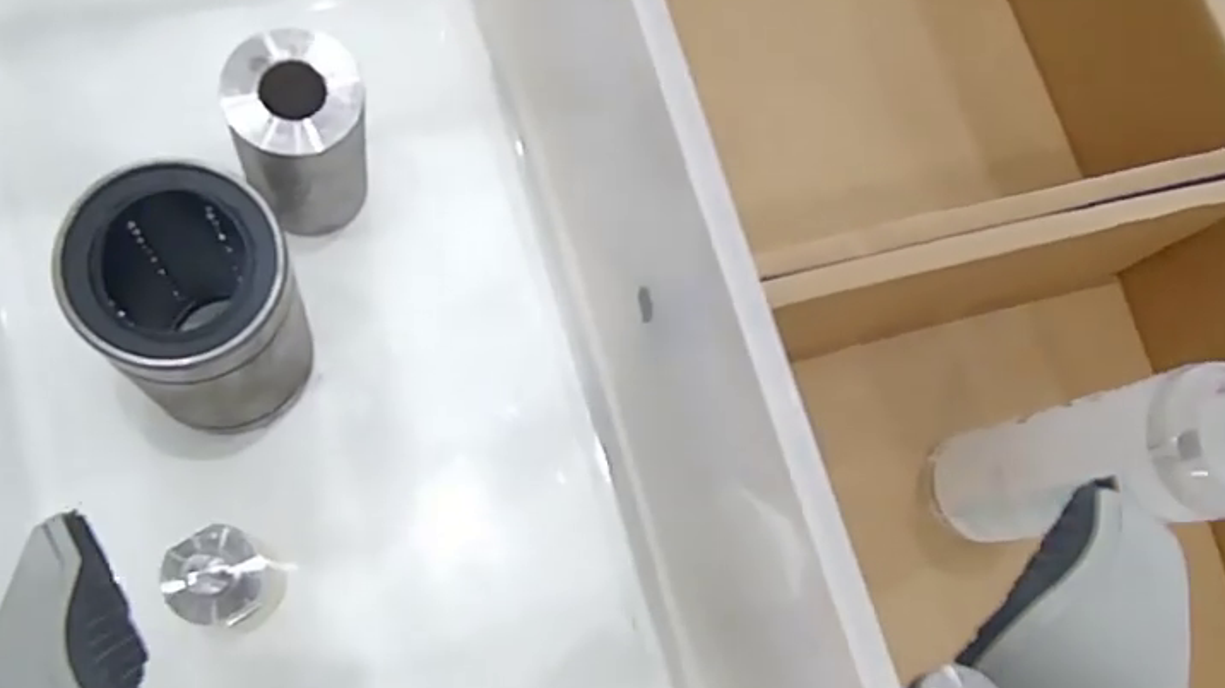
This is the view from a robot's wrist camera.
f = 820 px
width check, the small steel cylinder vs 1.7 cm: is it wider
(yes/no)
Yes.
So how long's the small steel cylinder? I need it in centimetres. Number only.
5.8
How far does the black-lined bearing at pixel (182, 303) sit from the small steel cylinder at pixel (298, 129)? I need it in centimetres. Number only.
6.7
